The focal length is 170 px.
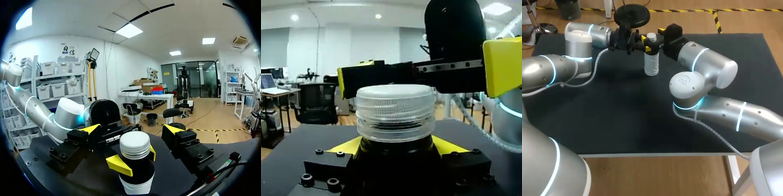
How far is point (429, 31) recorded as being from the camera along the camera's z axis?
0.193 meters

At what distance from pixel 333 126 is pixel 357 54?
3.152 m

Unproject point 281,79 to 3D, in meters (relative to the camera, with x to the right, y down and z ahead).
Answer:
(-2.287, -0.296, 3.017)

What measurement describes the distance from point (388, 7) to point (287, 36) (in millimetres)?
2377

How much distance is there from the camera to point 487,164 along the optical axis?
7.1cm

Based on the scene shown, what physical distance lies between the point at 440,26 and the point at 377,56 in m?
3.607

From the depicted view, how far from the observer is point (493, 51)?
0.191ft

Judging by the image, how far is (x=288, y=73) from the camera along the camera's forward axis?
10.544 ft

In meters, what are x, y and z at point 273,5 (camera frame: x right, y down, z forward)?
(-2.153, -1.550, 2.181)

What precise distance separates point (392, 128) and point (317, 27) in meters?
3.931

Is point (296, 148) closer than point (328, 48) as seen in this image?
Yes

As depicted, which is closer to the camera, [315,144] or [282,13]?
[315,144]

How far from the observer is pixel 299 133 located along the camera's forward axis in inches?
20.82

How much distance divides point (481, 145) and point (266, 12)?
11.663ft

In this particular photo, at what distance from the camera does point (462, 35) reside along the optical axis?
0.166 metres

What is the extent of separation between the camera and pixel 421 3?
271.0cm

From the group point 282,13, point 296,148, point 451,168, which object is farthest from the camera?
point 282,13

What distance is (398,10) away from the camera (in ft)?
9.264

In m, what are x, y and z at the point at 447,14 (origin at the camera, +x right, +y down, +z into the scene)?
(0.063, -0.092, 0.167)

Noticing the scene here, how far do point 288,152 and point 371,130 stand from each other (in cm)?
42.9

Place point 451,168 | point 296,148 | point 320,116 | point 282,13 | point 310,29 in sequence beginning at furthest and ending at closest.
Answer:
point 310,29 > point 282,13 > point 320,116 > point 296,148 > point 451,168

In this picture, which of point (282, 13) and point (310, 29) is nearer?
point (282, 13)

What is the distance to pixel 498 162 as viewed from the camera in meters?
0.334
